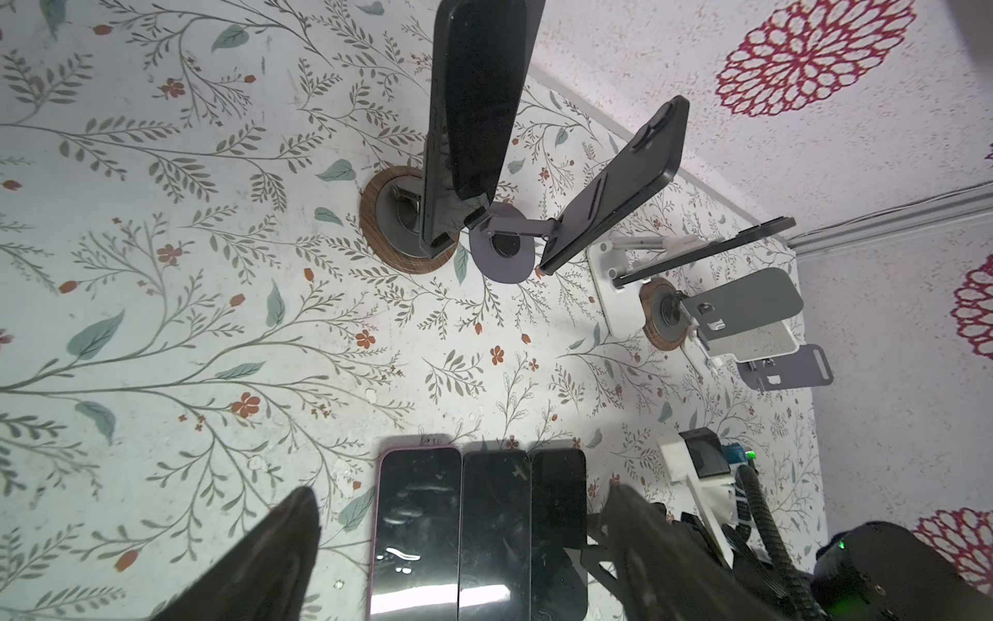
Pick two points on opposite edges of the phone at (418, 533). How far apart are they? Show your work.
Real size: about 7.0 cm
Edge pixels: (373, 532), (459, 535)
Size in the image = sqrt((459 - 373)^2 + (535 - 532)^2) = 86 px
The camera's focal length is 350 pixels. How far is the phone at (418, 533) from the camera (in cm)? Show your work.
Depth = focal length * real size / size in the image = 350 * 7.0 / 86 = 28.5 cm
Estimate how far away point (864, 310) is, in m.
0.667
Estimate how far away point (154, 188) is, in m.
0.233
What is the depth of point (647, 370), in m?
0.443
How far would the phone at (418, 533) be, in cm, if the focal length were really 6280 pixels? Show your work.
Depth = focal length * real size / size in the image = 6280 * 7.0 / 86 = 511.2 cm
